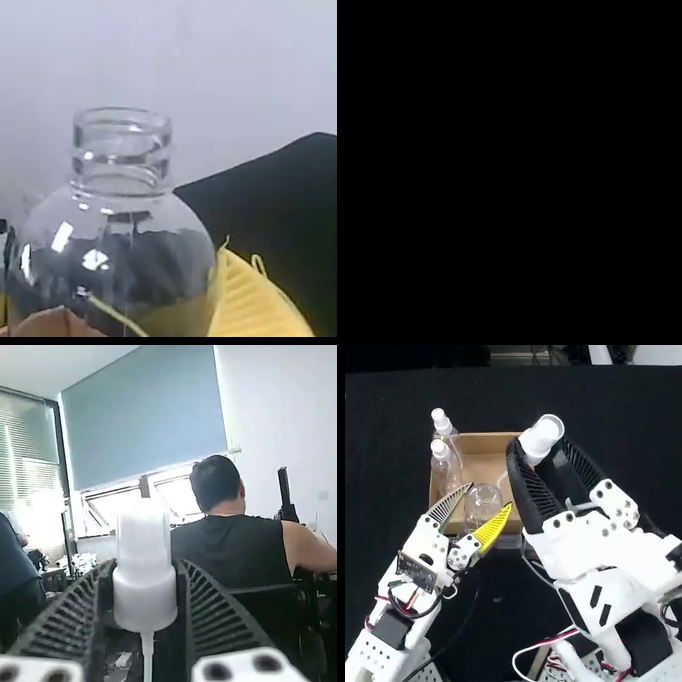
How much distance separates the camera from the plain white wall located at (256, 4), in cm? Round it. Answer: 78 cm
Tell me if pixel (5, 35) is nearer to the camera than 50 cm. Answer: no
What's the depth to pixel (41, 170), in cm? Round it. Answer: 128 cm
